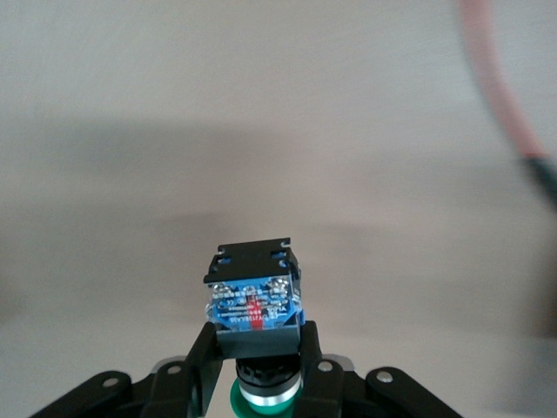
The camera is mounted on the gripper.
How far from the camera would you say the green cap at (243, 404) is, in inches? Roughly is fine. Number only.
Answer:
6
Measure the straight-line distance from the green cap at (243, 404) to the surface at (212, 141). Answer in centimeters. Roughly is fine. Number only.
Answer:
14
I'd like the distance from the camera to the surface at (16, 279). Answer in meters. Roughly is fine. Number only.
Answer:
0.24
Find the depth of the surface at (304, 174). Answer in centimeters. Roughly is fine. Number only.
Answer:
21
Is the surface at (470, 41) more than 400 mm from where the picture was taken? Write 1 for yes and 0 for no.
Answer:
0
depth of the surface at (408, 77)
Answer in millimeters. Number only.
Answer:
188
